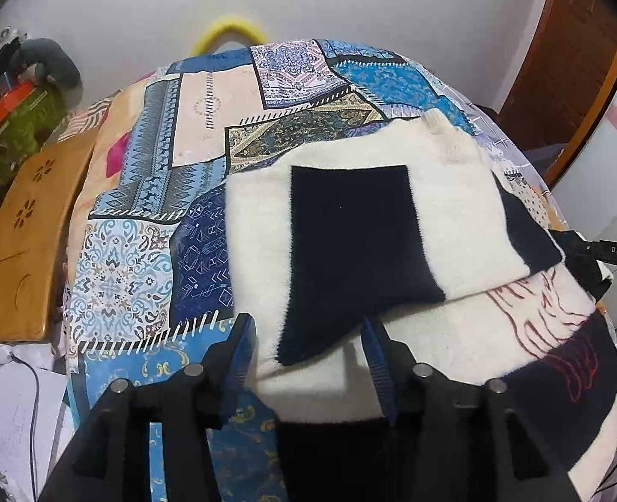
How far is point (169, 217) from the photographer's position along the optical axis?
0.28m

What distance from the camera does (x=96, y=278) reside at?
0.20m

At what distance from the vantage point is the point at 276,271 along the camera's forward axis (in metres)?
0.17

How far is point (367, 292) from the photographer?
159 millimetres

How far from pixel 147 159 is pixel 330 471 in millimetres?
449

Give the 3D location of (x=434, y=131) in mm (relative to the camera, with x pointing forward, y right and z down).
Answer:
(261, 148, -140)

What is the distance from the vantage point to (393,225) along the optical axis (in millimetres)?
194

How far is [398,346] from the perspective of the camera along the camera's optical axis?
0.300 ft

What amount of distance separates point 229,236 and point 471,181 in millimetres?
219

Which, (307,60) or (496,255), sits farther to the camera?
(307,60)

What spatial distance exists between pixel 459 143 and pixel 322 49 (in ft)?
1.65

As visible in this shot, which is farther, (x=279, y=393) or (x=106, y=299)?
(x=106, y=299)

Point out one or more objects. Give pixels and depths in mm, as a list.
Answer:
- navy panel (350, 243): 188 mm

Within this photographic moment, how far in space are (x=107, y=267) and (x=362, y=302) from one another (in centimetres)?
24.8

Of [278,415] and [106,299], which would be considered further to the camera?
[106,299]

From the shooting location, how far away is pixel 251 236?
0.612 ft

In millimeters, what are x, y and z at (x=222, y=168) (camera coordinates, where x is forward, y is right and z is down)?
(351, -123, -118)

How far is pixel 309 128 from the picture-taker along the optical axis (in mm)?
370
